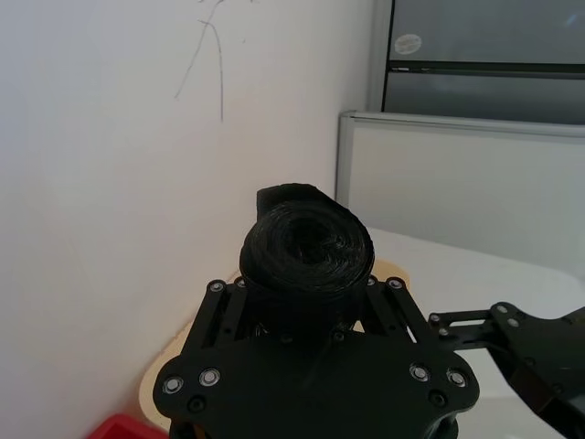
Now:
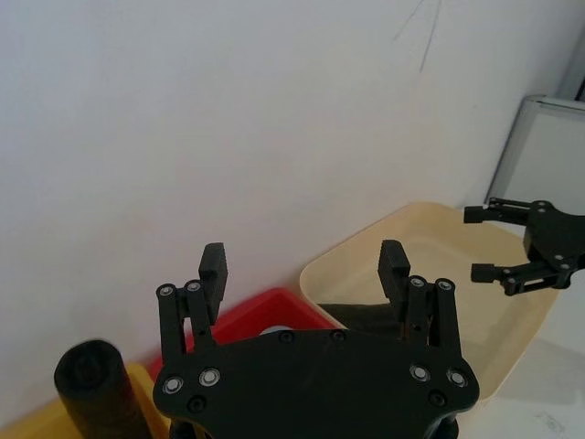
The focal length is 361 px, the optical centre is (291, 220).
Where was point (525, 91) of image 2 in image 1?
[338, 107]
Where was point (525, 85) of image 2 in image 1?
[337, 104]
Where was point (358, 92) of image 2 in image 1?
[149, 162]
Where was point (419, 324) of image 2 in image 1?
on the gripper
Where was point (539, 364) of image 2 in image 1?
hidden
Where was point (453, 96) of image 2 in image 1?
[270, 132]
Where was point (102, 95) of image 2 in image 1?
out of view
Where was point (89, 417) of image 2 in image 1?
out of view
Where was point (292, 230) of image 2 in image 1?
[110, 341]
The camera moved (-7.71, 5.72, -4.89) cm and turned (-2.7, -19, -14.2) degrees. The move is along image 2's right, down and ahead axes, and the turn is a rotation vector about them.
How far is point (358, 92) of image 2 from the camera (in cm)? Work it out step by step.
Same point in image 1: (149, 162)
Lens distortion: small
With the camera's turn undone = (149, 162) rotated by (2.7, 19, 14.2) degrees = (293, 132)
Shift in x = 293 - 358 = -65 px
Pixels from centre = 293 - 291 = 2 px
Depth = (focal length * move right - pixels from centre * move ahead) / shift = (361 * (-7.71) - 2 * (-4.89)) / (-65) = (-2783.31 - (-9.78)) / (-65) = -2773.53 / (-65) = 42.7 cm
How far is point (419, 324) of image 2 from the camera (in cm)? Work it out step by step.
Same point in image 1: it moves with the camera, so can't triangulate
Estimated depth ~ 13.9 cm
